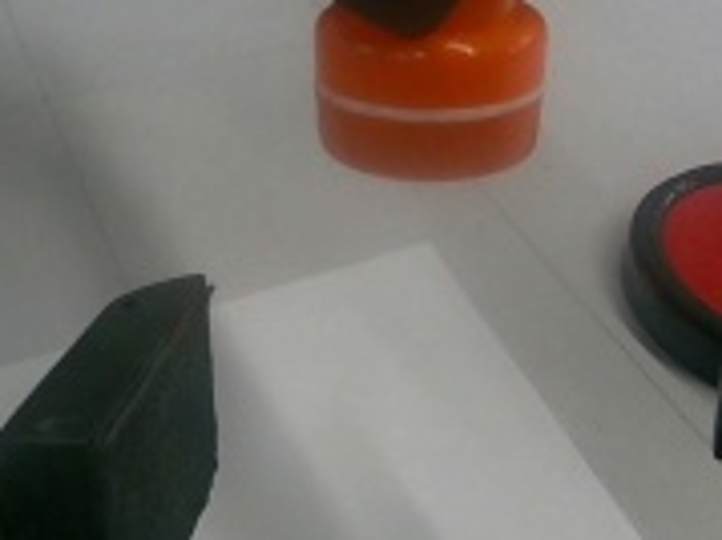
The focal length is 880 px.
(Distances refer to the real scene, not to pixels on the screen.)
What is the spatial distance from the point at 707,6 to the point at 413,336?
0.186 metres

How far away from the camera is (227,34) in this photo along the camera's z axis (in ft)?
0.901

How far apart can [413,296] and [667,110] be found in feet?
0.359

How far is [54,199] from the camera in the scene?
0.715ft

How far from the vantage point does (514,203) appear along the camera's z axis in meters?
0.222

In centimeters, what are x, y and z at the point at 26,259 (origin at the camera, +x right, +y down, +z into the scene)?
(-7.6, -0.2, 20.3)

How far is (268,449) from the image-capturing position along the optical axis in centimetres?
16.9

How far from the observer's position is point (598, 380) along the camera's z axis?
183mm

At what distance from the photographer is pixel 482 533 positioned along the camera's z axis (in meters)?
0.157

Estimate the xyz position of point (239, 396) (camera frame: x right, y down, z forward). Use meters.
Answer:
(-0.024, 0.026, 0.177)

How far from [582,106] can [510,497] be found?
0.438 ft

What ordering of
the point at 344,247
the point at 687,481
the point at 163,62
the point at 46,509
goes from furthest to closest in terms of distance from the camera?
1. the point at 163,62
2. the point at 344,247
3. the point at 687,481
4. the point at 46,509

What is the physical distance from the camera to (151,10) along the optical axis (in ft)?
0.928

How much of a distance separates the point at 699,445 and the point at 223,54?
0.175 metres

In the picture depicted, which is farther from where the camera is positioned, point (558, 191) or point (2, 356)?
point (558, 191)

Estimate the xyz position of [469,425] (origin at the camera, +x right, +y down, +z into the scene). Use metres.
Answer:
(0.022, 0.031, 0.174)

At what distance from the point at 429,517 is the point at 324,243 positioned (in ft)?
0.246

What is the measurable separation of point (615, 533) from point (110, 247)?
127 mm

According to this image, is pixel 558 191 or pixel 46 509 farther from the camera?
pixel 558 191

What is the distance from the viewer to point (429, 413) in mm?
176

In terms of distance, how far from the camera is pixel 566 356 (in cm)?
18.7

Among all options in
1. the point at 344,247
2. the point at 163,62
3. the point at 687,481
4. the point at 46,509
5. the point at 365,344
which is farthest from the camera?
the point at 163,62

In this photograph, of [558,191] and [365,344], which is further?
[558,191]
